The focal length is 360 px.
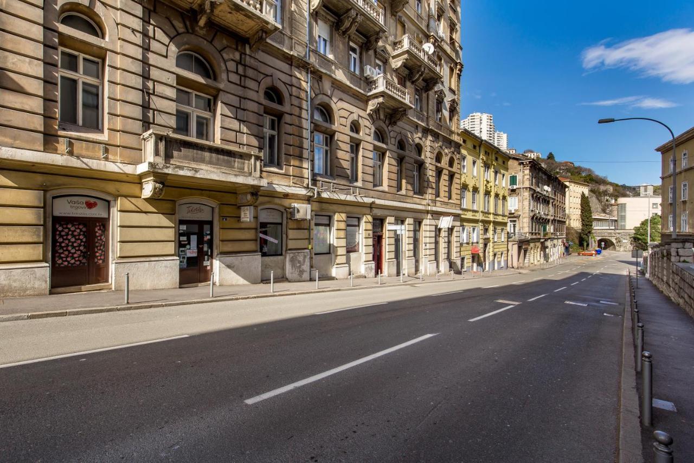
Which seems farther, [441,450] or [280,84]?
[280,84]

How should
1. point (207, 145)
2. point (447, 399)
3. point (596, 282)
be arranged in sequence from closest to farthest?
point (447, 399) → point (207, 145) → point (596, 282)

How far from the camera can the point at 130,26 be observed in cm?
1253

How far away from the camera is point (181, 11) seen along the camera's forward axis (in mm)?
13875

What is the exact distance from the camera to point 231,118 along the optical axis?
51.1 feet

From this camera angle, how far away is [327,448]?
3.55m

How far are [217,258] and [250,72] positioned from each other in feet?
27.7

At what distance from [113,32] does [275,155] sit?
7882 mm

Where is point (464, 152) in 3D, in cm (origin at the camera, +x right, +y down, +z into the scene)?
(1204, -808, 3703)

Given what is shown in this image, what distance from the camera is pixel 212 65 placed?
1521 centimetres

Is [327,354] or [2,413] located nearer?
[2,413]

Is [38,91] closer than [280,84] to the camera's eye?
Yes

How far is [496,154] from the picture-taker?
44656 millimetres

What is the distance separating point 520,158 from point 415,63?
122ft

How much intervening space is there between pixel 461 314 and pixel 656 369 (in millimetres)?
5092

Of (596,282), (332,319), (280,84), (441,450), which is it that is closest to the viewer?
(441,450)

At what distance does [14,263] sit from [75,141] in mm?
3992

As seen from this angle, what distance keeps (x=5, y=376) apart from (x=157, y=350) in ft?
6.29

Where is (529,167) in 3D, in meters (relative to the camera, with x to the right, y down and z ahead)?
(28.79, -10.10, 57.22)

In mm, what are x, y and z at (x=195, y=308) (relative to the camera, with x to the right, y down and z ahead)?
(-4375, 2223, 10469)

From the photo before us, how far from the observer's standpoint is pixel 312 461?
3.35 m

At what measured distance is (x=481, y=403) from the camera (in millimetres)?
4719

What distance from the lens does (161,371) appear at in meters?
5.34
